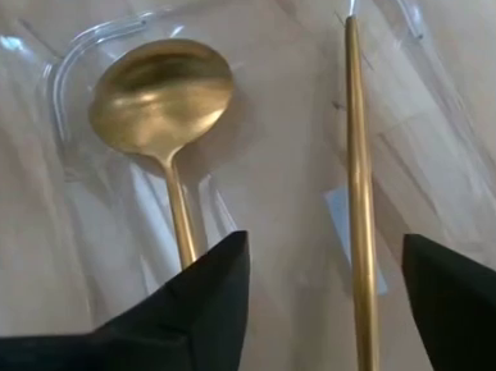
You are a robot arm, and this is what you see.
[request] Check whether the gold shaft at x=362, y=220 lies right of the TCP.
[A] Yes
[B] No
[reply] [A]
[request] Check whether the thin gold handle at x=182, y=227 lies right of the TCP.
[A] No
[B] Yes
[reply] [A]
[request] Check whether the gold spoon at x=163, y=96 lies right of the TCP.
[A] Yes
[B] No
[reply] [B]
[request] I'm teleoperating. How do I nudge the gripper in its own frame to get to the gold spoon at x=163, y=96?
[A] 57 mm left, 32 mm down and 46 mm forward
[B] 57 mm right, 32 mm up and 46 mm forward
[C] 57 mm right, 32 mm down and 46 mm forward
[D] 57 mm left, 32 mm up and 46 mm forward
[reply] [D]
